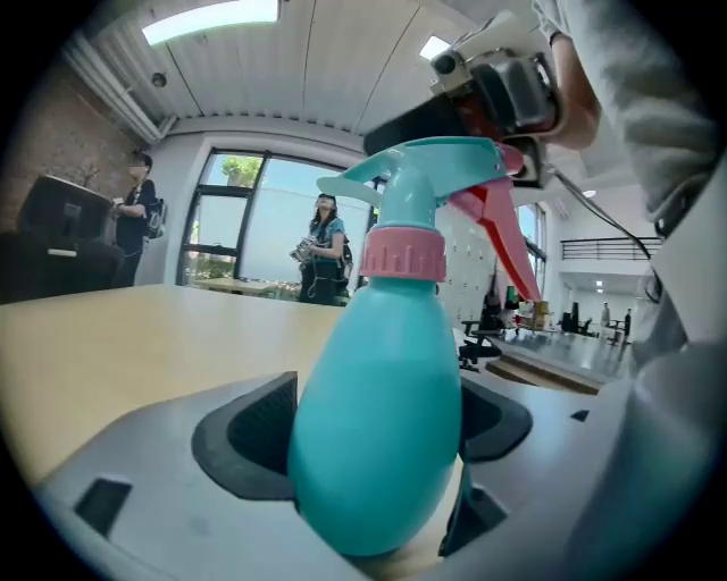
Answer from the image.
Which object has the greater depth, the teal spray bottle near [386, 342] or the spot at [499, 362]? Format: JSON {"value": "spot at [499, 362]"}
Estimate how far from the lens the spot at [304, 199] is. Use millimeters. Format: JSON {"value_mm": 2204}
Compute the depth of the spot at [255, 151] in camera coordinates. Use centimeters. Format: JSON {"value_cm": 182.5}
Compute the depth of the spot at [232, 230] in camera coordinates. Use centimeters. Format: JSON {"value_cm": 193.7}
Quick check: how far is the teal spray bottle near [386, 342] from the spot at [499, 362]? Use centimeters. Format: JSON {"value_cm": 280.9}
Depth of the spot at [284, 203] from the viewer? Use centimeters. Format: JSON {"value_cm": 212.1}
